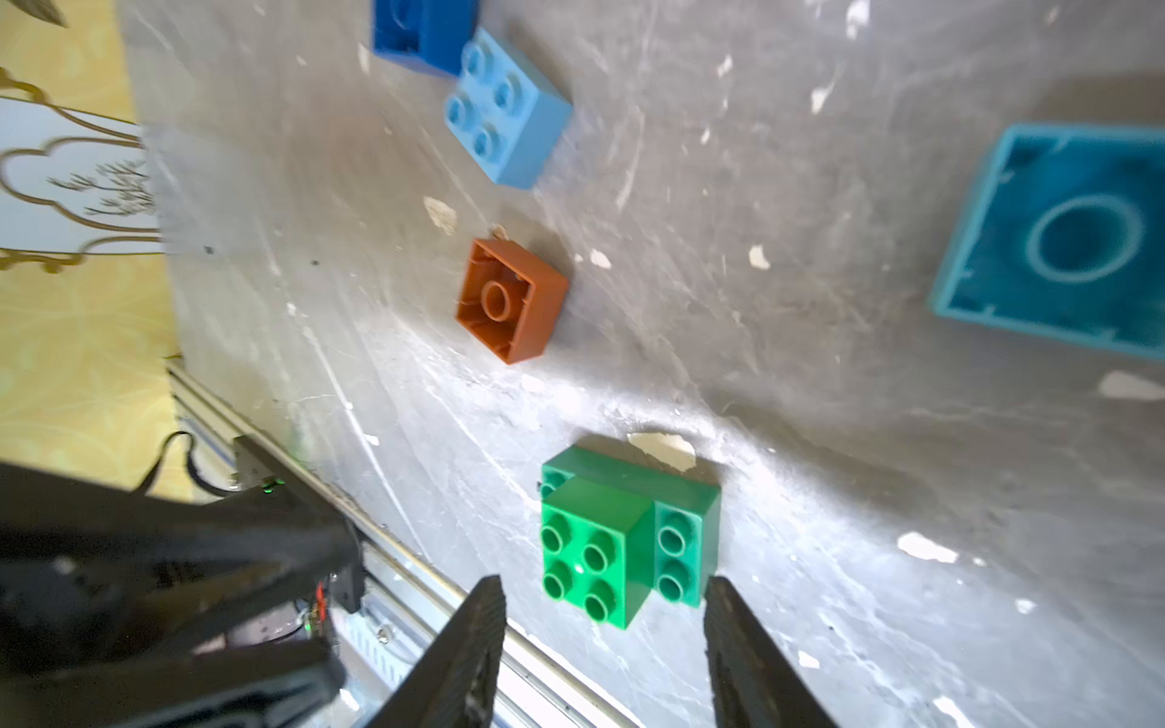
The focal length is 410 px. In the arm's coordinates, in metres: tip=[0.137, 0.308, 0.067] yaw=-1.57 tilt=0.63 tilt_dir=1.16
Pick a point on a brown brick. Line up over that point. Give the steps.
Brown brick: at (510, 303)
Going straight down, the gripper lands at: (670, 513)
Gap right in the image ≈ -0.061 m
Gap up in the image ≈ 0.058 m
Image right, in the arm's axes = (cos(yaw), sin(yaw)) = (cos(-1.57), sin(-1.57)) = (0.001, -1.000)
Image up, in the arm's axes = (-sin(yaw), cos(yaw)) = (1.000, 0.001)
Move = gap right * image right + gap up * image up = -0.061 * (0.001, -1.000) + 0.058 * (1.000, 0.001) = (0.058, 0.061) m
Goal = tip + move = (0.137, 0.308) + (0.058, 0.061) = (0.195, 0.369) m
Length of the move = sqrt(0.058^2 + 0.061^2) = 0.084 m
Lined up to begin with (within 0.02 m)? 0.084 >= 0.02, so no
